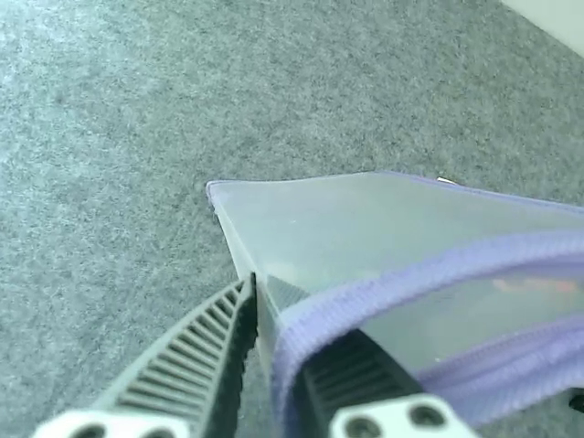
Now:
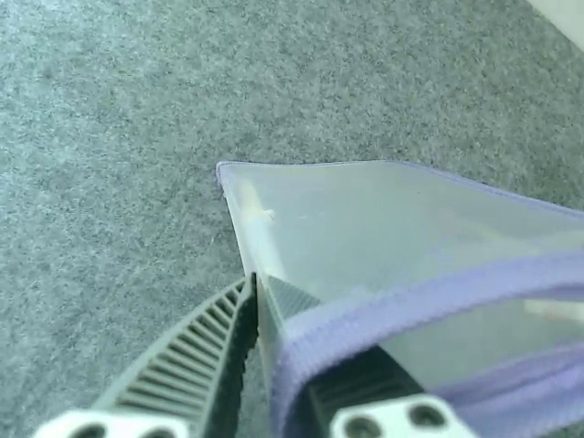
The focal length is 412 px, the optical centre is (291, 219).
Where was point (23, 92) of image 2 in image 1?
[38, 117]
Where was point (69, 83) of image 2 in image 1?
[80, 105]
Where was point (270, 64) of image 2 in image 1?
[263, 73]
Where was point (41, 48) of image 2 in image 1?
[52, 76]
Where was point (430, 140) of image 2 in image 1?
[421, 130]
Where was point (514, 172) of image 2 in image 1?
[506, 154]
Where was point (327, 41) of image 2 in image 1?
[314, 49]
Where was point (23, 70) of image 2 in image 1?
[37, 97]
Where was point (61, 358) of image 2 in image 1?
[88, 361]
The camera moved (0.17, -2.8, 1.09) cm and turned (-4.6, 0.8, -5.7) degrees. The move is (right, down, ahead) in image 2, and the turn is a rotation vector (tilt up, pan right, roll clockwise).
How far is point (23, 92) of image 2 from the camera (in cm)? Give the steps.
In image 1: (38, 117)
Lens distortion: small
Without the rotation = (38, 117) rotated by (4.6, -0.8, 5.7) degrees = (37, 54)
Parallax in y = 54 − 92 = -38 px
Pixels from centre = 54 − 219 = -165 px
Depth = (focal length × move down − pixels from centre × move ahead) ÷ parallax = (412 × (-2.8) − (-165) × 1.09) ÷ (-38) = (-1153.6 − (-179.85)) ÷ (-38) = -973.75 ÷ (-38) = 25.6 cm
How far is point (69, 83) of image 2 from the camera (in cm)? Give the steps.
In image 1: (80, 105)
Lens distortion: small
Without the rotation = (80, 105) rotated by (4.6, -0.8, 5.7) degrees = (81, 46)
Parallax in y = 46 − 83 = -37 px
Pixels from centre = 46 − 219 = -173 px
Depth = (focal length × move down − pixels from centre × move ahead) ÷ parallax = (412 × (-2.8) − (-173) × 1.09) ÷ (-37) = (-1153.6 − (-188.57)) ÷ (-37) = -965.03 ÷ (-37) = 26.1 cm
